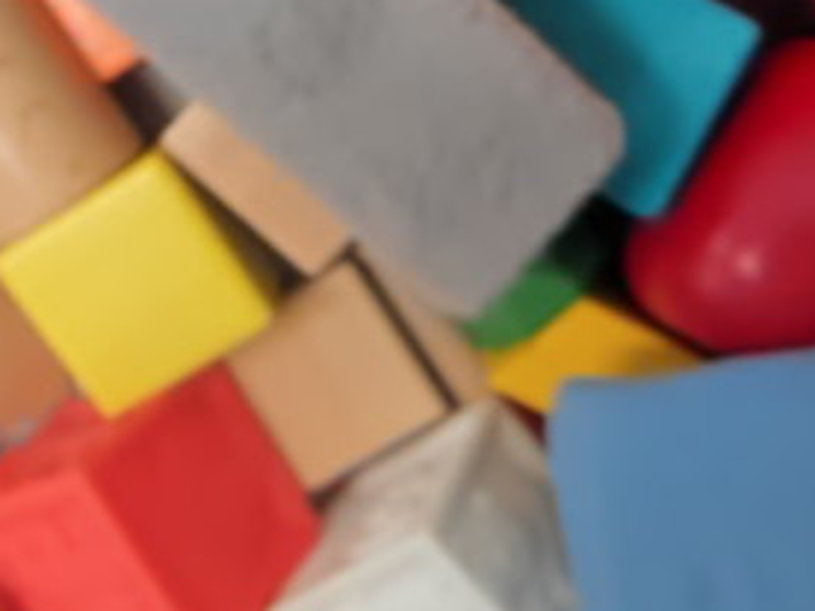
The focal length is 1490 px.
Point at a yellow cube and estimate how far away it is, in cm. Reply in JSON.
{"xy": [137, 284], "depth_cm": 32.4}
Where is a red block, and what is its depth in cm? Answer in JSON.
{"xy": [137, 535], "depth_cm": 31.8}
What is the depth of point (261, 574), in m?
0.34
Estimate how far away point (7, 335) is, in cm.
35.8
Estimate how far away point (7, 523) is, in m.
0.33
